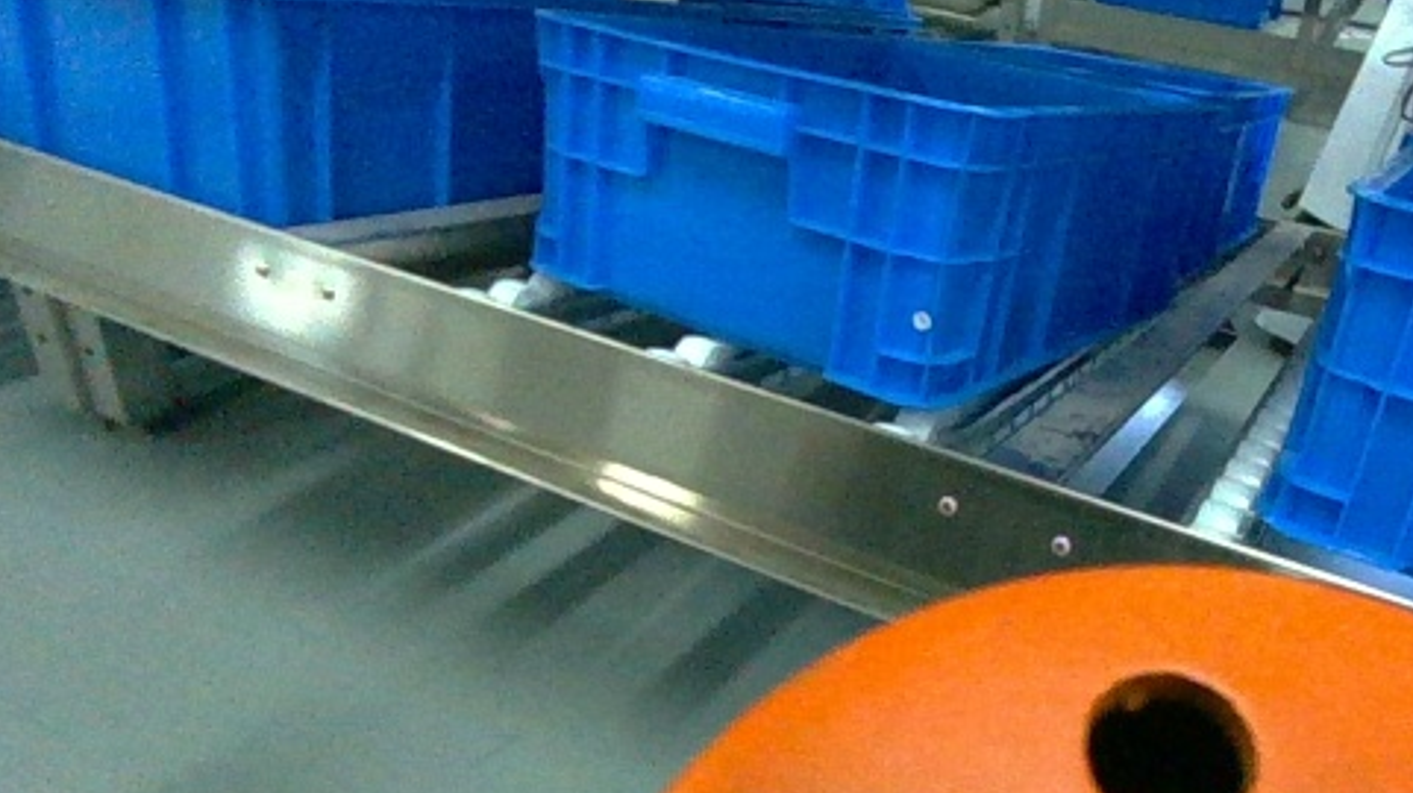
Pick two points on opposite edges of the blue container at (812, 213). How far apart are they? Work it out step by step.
Actual span ≈ 45.8 cm
Endpoints: (547, 189), (1176, 247)
Apparent span = sqrt((1176 - 547)^2 + (247 - 189)^2) = 632 px
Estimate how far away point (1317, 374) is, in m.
0.546
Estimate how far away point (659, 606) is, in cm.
105.1
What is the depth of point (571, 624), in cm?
101.5
